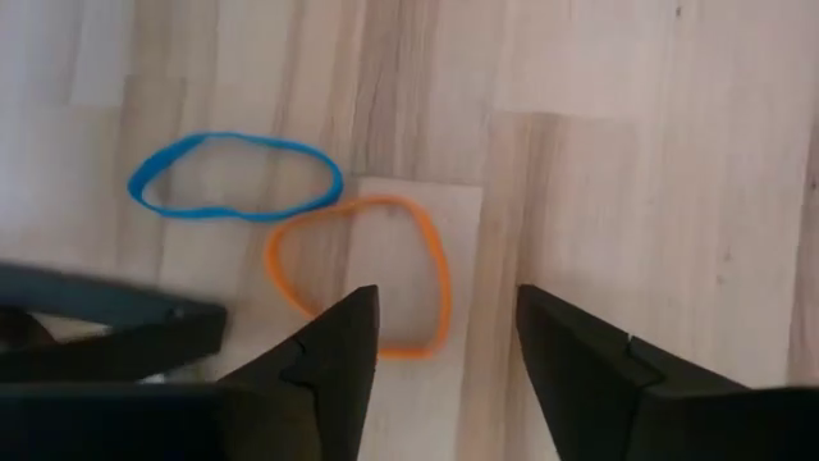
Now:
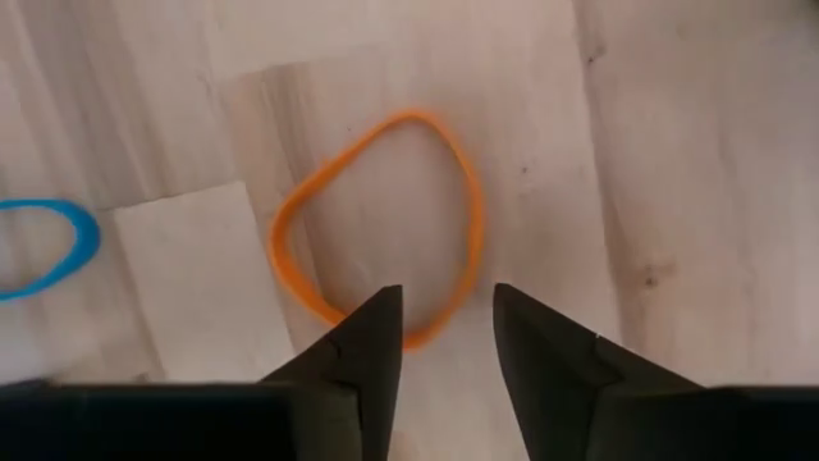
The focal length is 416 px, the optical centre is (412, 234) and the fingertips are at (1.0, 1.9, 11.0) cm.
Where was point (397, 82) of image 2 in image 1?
[642, 157]
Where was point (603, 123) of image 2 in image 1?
[810, 242]
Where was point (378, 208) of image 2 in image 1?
[589, 251]
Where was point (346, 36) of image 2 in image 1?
[611, 108]
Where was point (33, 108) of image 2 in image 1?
[339, 79]
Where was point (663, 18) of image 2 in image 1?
out of view
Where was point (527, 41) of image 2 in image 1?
[760, 152]
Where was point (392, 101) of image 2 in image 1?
[632, 170]
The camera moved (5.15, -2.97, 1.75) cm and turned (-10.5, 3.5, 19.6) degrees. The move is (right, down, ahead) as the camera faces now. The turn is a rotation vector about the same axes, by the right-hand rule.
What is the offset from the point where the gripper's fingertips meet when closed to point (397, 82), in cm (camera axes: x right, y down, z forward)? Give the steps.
In image 1: (642, 157)
Lens distortion: small
Corrected for the turn = (642, 157) rotated by (10.5, -3.5, -19.6) degrees = (571, 6)
Shift in x = 571 - 397 = 174 px
Pixels from centre = 571 - 412 = 159 px
Depth = (focal length · move right - pixels from centre · move ahead) / shift = (416 · 5.15 - 159 · 1.75) / 174 = (2142.4 - 278.25) / 174 = 1864.15 / 174 = 10.7 cm
Right of the camera = (x - centre x) · depth / focal length = (397 - 412) · 10.7 / 416 = -0.4 cm
Down from the camera = (y - centre y) · depth / focal length = (82 - 234) · 10.7 / 416 = -3.9 cm
Offset = (right, down, depth) - fingertips = (-0.4, -3.9, 10.7) - (1.0, 1.9, 11.0) = (-1.4, -5.8, -0.3) cm
Between the fingers? no
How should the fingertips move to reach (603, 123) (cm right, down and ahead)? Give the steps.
In image 1: (810, 242)
Lens distortion: small
Corrected for the turn = (810, 242) rotated by (10.5, -3.5, -19.6) degrees = (747, 39)
Shift in x = 747 - 603 = 144 px
Pixels from centre = 747 - 412 = 335 px
Depth = (focal length · move right - pixels from centre · move ahead) / shift = (416 · 5.15 - 335 · 1.75) / 144 = (2142.4 - 586.25) / 144 = 1556.15 / 144 = 10.8 cm
Right of the camera = (x - centre x) · depth / focal length = (603 - 412) · 10.8 / 416 = 5.0 cm
Down from the camera = (y - centre y) · depth / focal length = (123 - 234) · 10.8 / 416 = -2.9 cm
Offset = (right, down, depth) - fingertips = (5.0, -2.9, 10.8) - (1.0, 1.9, 11.0) = (4.0, -4.8, -0.2) cm
Between the fingers? no
